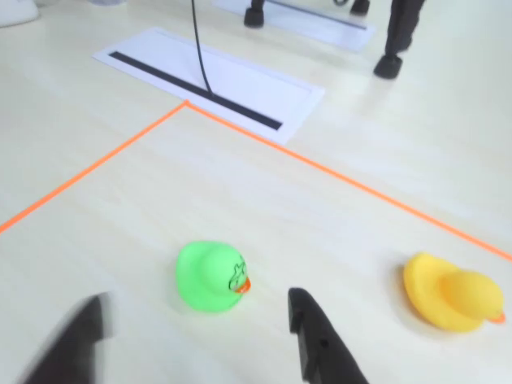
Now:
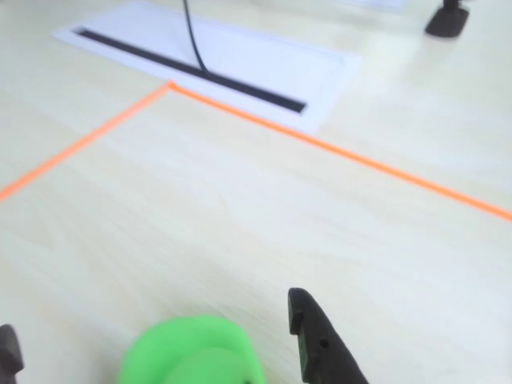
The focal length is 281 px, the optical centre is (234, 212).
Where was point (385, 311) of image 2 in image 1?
[312, 294]
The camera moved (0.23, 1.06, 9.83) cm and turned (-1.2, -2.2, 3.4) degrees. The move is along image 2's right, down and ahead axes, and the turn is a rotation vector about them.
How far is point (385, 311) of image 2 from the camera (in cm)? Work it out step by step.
Match in image 1: (312, 294)
Lens distortion: small
With the camera's turn undone = (312, 294) rotated by (1.2, 2.2, -3.4) degrees = (328, 283)
Disparity in x = 328 - 385 = -57 px
Pixels from centre = 328 - 234 = 94 px
Depth = (focal length · move right - pixels from centre · move ahead) / disparity = (281 · 0.23 - 94 · 9.83) / (-57) = (64.63 - 924.02) / (-57) = -859.39 / (-57) = 15.1 cm
